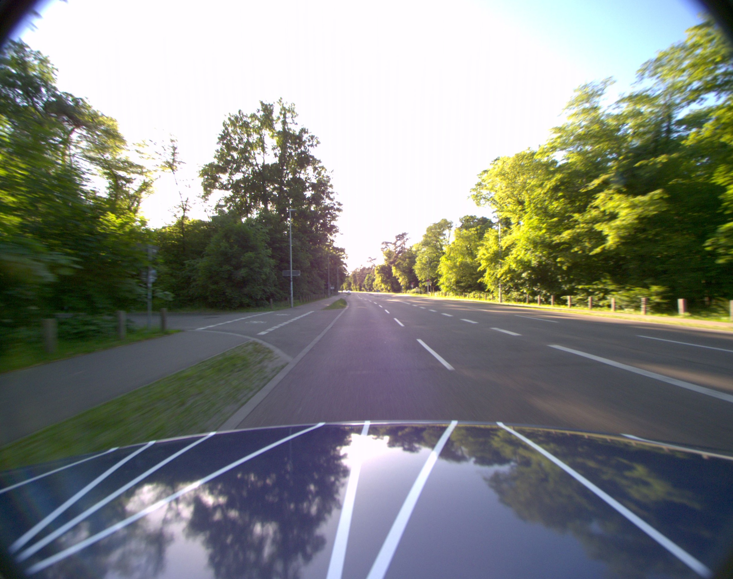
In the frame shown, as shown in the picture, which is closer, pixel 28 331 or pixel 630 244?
pixel 28 331

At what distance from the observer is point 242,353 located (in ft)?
22.8

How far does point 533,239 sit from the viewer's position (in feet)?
62.6

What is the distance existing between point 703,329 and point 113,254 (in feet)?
61.8

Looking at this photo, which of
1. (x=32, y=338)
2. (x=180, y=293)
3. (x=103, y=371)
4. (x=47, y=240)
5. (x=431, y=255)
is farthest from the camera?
(x=431, y=255)

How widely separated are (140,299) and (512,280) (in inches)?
1107

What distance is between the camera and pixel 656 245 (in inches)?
563

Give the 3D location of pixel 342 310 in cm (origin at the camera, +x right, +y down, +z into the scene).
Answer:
(-198, 147, 2034)

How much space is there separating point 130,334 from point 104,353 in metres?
2.44

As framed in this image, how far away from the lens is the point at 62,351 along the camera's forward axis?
626cm

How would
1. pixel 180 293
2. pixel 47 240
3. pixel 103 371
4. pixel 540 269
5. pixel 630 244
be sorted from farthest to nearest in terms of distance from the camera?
pixel 540 269 → pixel 180 293 → pixel 630 244 → pixel 47 240 → pixel 103 371

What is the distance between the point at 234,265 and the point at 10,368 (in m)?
13.2

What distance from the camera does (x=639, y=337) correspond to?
7237 millimetres

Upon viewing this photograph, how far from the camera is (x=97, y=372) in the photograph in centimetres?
529

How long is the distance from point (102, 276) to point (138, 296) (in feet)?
3.63

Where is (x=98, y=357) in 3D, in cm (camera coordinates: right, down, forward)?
(-656, 159, 627)

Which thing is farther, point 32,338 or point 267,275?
point 267,275

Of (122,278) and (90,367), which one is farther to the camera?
(122,278)

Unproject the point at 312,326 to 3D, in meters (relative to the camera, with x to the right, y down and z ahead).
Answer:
(-2.52, 1.58, 11.76)

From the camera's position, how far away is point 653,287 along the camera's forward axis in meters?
13.6

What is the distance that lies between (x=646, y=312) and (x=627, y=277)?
330 centimetres

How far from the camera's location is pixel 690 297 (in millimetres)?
14259

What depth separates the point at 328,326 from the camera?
1192 cm
